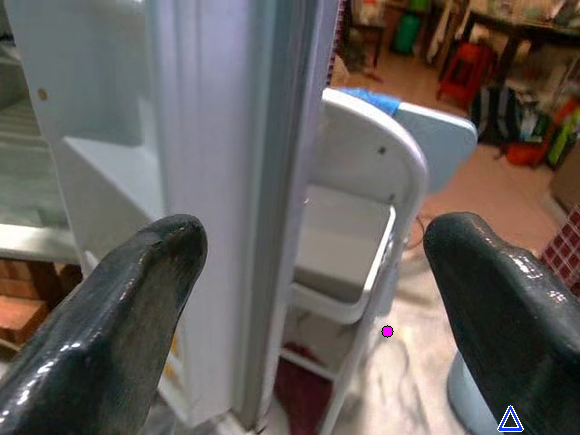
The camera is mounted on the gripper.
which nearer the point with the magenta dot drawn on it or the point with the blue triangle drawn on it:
the point with the blue triangle drawn on it
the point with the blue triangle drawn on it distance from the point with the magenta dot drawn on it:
111.4 cm
